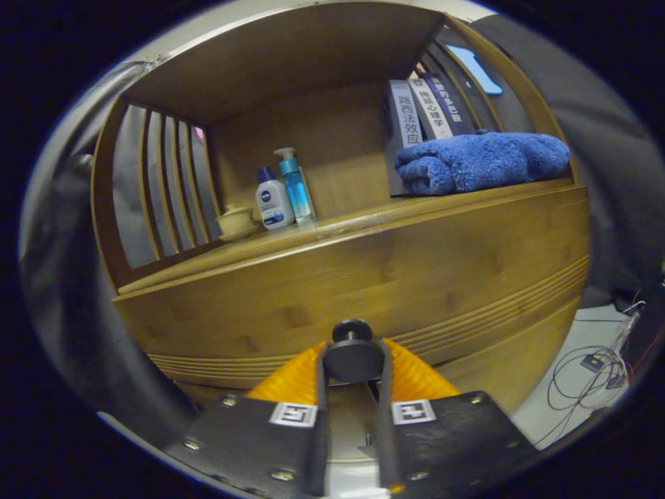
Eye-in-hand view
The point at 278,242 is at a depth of 0.152 m.
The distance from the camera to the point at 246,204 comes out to 0.514 m.
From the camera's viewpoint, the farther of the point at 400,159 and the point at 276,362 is the point at 400,159.
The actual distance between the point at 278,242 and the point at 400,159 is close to 0.216 m.
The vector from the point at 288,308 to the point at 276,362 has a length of 0.061 m.
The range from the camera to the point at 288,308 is 0.150 m.
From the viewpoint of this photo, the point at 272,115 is 0.453 m away.
